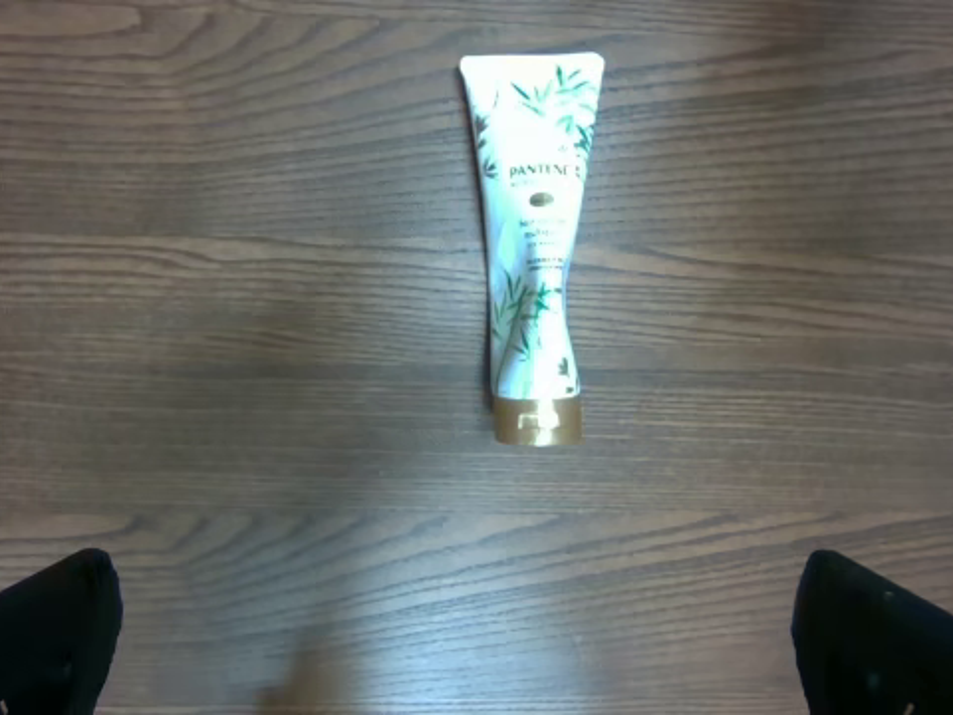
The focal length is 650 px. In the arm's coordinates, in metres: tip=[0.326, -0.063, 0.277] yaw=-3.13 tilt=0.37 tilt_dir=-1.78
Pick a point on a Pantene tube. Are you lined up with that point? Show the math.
Pantene tube: pixel (533, 90)
Where the gripper would land: (399, 372)
Gap right in the picture ≈ 0.071 m
Gap up in the picture ≈ 0.154 m
Picture right, in the arm's axes = (cos(yaw), sin(yaw)) = (cos(-3.13), sin(-3.13)) = (-1.000, -0.012)
Picture up, in the arm's axes = (-sin(yaw), cos(yaw)) = (0.012, -1.000)
Move = gap right * picture right + gap up * picture up = 0.071 * (-1.000, -0.012) + 0.154 * (0.012, -1.000) = (-0.069, -0.155) m
Goal = tip + move = (0.326, -0.063) + (-0.069, -0.155) = (0.257, -0.218) m
Distance to move = sqrt((-0.069)^2 + (-0.155)^2) = 0.170 m
Lined up (within 0.02 m)? 0.170 >= 0.02, so no
